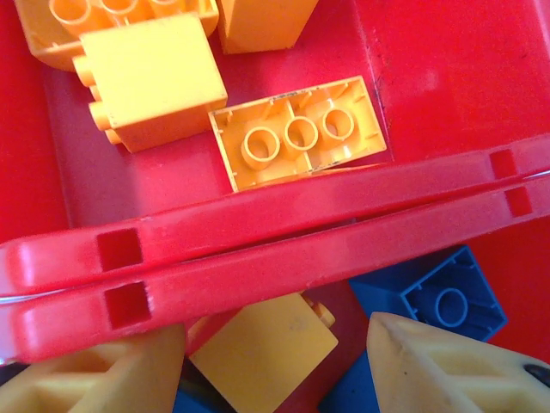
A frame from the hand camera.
Compared with the fingertips, the lego @ (325,124) sits off to the side by 1.9 cm to the right.
From the viewpoint of this photo, the lego @ (325,124) is 13.8 cm away.
In the camera picture, the vertical way to aim at the lego @ (325,124) is up.
